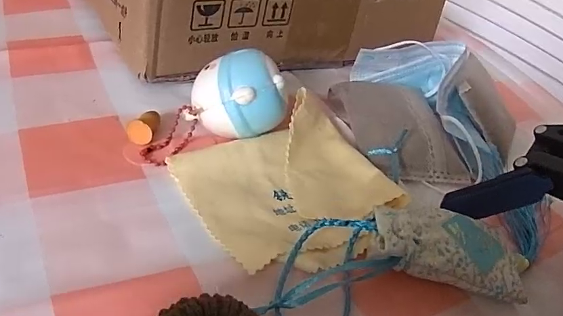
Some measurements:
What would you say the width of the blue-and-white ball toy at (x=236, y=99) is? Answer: About 4.7cm across.
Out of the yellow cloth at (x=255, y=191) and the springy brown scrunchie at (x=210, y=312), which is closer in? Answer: The closer one is the springy brown scrunchie.
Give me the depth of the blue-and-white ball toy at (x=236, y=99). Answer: It's roughly 23.4cm from the lens.
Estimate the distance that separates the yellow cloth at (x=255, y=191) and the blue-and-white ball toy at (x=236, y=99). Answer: Roughly 4.5cm in a straight line.
